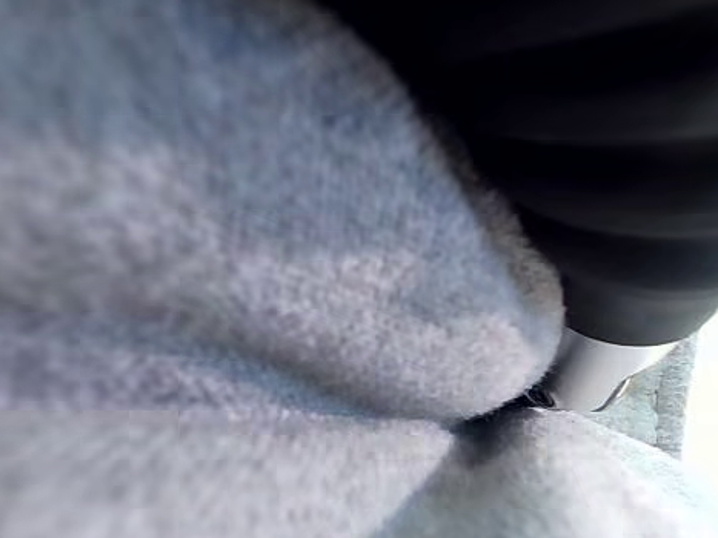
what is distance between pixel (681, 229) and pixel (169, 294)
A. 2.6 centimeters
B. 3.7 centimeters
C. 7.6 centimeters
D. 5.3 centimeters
C
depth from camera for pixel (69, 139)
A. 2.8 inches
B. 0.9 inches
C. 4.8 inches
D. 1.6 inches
D
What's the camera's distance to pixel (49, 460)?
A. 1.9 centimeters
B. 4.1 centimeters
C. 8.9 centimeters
B
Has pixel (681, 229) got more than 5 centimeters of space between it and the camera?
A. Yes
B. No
A
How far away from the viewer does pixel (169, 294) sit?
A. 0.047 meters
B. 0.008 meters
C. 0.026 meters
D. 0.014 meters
A
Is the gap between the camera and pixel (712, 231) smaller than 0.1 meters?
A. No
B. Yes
B
